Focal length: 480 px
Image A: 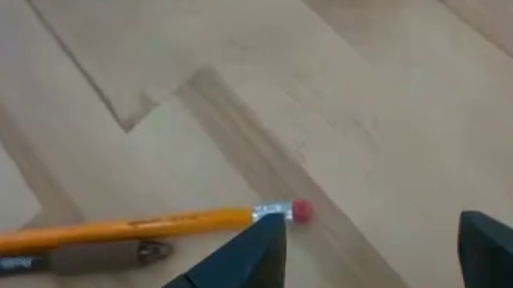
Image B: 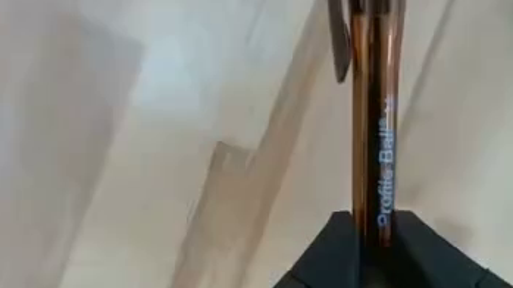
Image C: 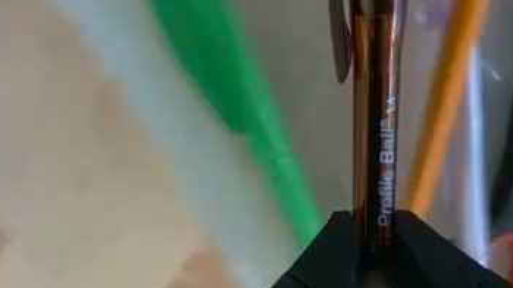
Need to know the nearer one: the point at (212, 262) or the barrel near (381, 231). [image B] the barrel near (381, 231)
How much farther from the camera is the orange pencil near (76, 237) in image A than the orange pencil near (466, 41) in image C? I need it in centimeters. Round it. 8 centimeters
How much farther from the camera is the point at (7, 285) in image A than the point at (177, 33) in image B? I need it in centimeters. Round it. 4 centimeters
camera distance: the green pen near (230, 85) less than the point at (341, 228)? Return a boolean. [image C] false
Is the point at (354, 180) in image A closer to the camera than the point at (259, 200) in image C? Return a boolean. false
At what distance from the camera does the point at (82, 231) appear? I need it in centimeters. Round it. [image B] 16 centimeters
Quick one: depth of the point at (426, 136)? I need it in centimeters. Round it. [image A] 16 centimeters
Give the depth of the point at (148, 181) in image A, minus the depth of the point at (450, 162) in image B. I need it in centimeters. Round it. 3 centimeters
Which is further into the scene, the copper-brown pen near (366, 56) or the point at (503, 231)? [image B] the point at (503, 231)
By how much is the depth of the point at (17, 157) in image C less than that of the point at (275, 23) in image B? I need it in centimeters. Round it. 2 centimeters
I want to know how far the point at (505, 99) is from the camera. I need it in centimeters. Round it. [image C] 13 centimeters
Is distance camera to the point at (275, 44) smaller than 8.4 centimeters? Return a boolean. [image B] false
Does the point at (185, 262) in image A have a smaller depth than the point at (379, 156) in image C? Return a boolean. false
